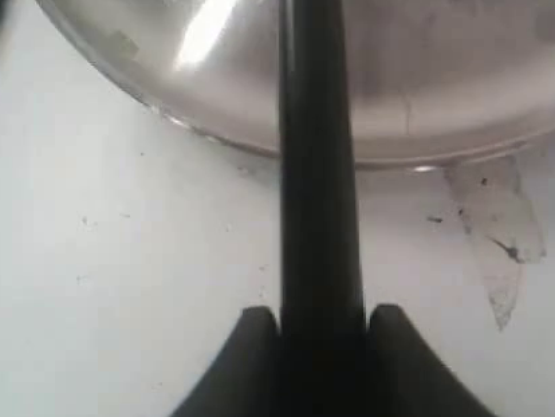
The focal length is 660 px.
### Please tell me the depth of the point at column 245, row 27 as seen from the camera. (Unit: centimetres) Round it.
21

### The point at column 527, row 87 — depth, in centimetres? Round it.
19

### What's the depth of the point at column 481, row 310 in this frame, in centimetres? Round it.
21

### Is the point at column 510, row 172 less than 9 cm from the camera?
No

